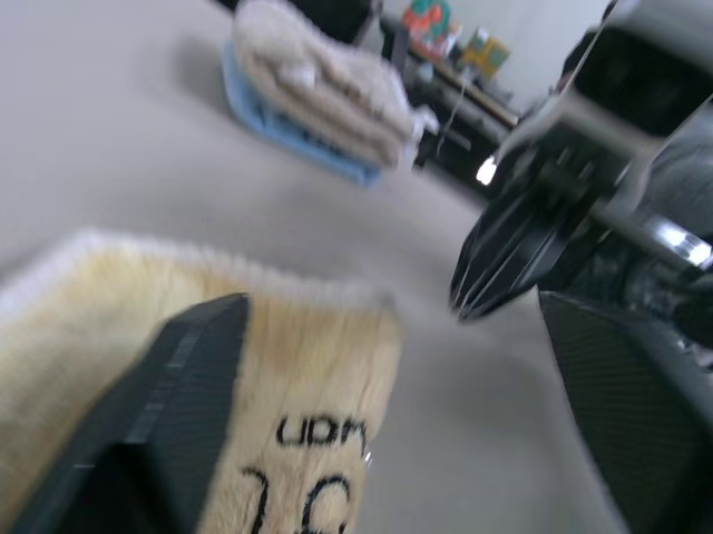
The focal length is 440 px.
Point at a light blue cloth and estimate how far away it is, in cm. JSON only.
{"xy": [253, 111], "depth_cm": 34.6}
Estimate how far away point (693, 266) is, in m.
0.162
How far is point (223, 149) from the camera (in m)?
0.303
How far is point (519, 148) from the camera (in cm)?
19.2
